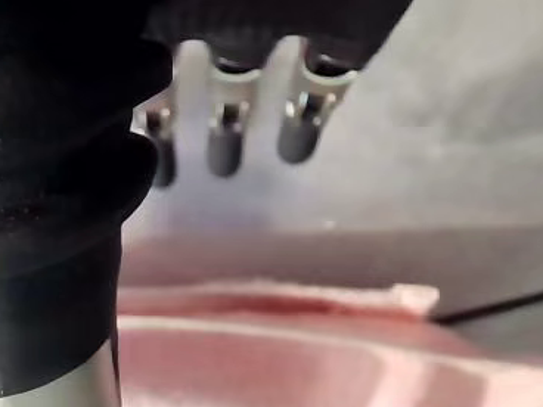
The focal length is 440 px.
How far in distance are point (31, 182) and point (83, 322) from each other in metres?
0.029

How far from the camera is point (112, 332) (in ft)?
0.270

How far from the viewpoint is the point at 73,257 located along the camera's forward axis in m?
0.062

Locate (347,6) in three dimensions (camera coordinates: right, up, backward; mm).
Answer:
(15, 41, -98)

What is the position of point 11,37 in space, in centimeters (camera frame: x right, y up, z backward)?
(-2.9, 1.9, -4.7)

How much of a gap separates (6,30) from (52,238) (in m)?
0.026

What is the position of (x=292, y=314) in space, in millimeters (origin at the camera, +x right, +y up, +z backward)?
(12, -69, -282)

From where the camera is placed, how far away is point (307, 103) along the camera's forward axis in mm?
171

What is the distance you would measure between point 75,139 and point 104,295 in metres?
0.031

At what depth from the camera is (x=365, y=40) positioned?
108 millimetres

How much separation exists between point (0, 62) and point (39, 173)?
0.014 m

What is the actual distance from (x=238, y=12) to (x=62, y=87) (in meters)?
0.052

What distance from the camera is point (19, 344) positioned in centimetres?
6.5

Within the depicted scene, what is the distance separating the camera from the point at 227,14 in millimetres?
92

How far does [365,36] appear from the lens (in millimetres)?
107

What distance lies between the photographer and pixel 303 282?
1.015 feet

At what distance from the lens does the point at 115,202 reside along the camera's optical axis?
0.210 ft
